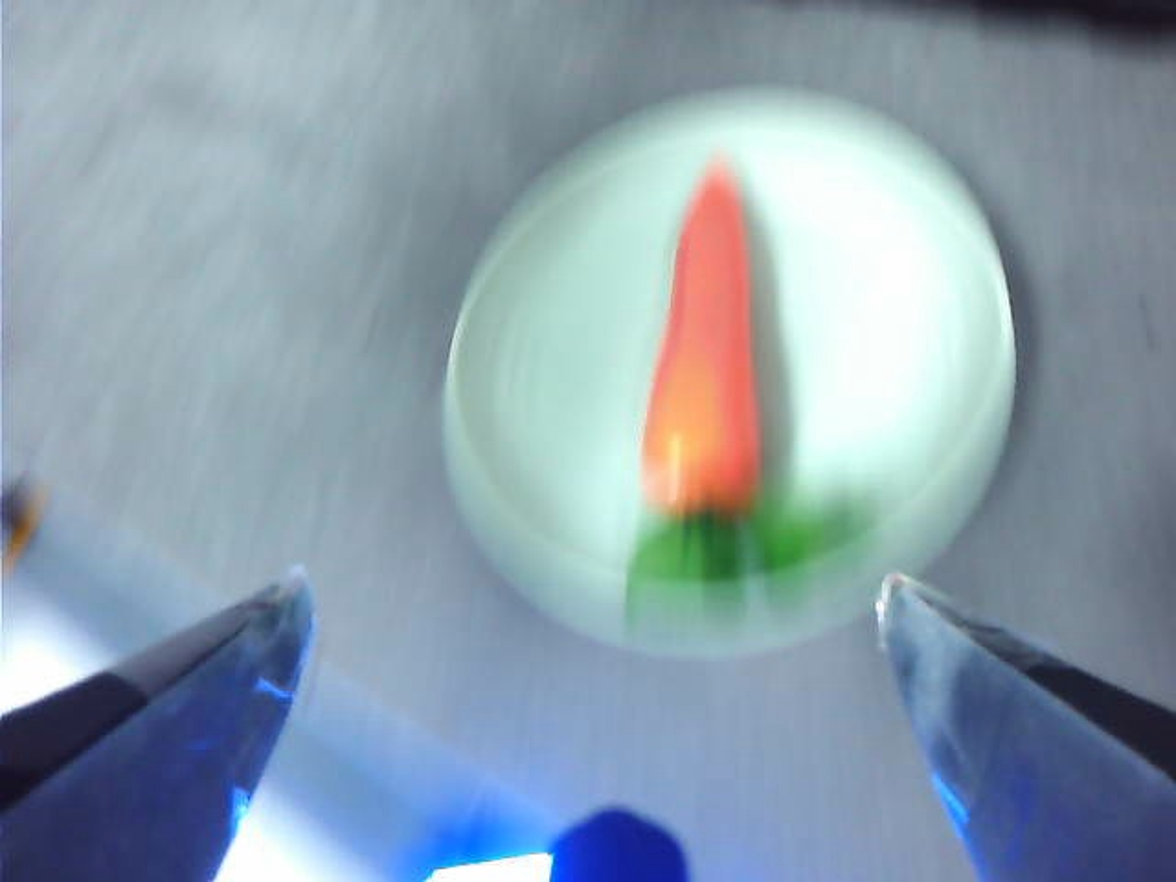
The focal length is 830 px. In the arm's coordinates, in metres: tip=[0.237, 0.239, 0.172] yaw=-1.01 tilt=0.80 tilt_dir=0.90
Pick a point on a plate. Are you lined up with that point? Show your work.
Plate: at (884, 313)
Spot straight below the gripper: (757, 685)
Error right in the picture ≈ 0.054 m
Error up in the picture ≈ 0.122 m
Picture right, in the arm's axes = (cos(yaw), sin(yaw)) = (cos(-1.01), sin(-1.01)) = (0.532, -0.847)
Picture up, in the arm's axes = (-sin(yaw), cos(yaw)) = (0.847, 0.532)
Move = error right × picture right + error up × picture up = 0.054 × (0.532, -0.847) + 0.122 × (0.847, 0.532) = (0.132, 0.019) m
Target = tip + move = (0.237, 0.239) + (0.132, 0.019) = (0.369, 0.258) m
Distance to move = √(0.132² + 0.019²) = 0.133 m
Lined up (within 0.02 m)? 0.133 ≥ 0.02, so no
